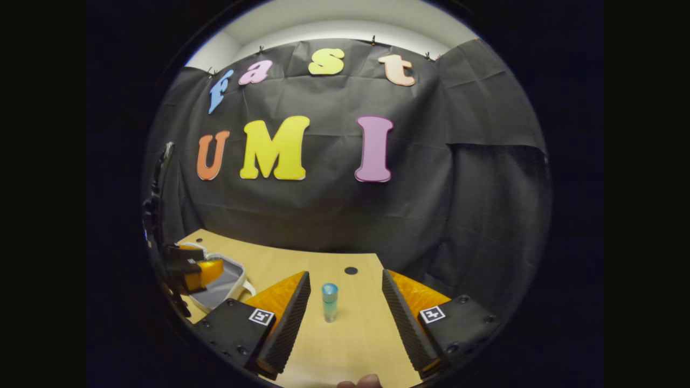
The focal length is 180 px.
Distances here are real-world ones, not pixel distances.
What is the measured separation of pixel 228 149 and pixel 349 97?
66.0cm

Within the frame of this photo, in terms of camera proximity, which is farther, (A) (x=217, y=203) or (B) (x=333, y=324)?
(A) (x=217, y=203)

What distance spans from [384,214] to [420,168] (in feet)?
1.01

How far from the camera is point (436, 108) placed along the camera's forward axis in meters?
0.70

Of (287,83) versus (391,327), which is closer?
(391,327)

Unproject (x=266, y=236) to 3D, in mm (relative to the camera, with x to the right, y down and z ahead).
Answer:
(-386, 153, 838)

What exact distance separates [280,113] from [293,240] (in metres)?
0.70

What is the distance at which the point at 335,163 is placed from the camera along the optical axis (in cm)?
73.9

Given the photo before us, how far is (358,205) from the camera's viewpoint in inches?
31.45

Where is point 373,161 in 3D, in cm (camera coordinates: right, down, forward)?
(13.8, -24.3, 74.0)

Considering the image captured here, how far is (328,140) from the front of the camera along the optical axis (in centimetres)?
71.8

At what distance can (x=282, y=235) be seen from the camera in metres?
0.84

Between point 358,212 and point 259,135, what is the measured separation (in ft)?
2.08

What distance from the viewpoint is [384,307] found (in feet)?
1.54

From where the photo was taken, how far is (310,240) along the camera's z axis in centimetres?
84.3

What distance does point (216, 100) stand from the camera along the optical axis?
62.6 centimetres

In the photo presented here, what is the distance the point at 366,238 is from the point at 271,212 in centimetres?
48.0

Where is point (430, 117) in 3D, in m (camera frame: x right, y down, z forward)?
(0.451, -0.538, 0.710)

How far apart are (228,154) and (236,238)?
0.51 meters

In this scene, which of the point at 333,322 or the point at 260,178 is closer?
the point at 333,322

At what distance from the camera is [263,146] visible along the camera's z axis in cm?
72.1
